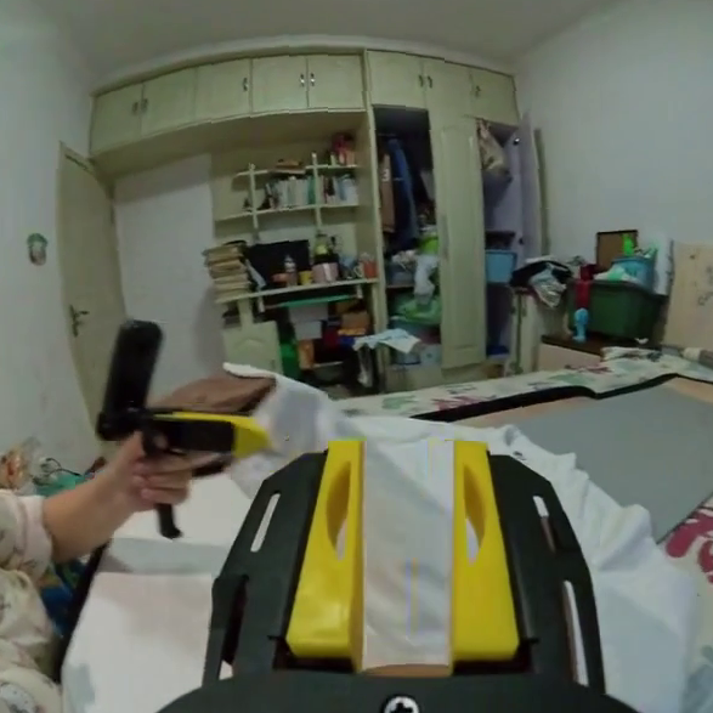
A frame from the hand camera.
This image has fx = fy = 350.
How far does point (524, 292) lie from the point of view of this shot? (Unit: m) 3.03 m.
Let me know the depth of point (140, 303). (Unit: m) 3.83 m.
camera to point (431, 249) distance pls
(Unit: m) 3.75 m.
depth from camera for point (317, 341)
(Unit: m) 3.98 m.
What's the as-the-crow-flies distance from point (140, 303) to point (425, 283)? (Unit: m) 3.31 m.
